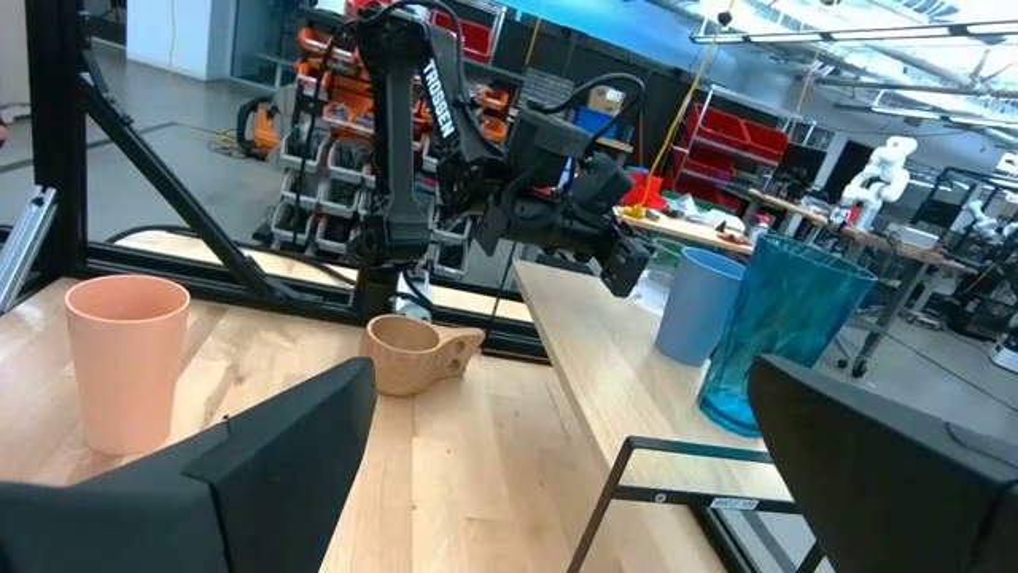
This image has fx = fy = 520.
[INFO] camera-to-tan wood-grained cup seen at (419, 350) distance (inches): 24.1
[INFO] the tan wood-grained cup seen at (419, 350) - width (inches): 3.4
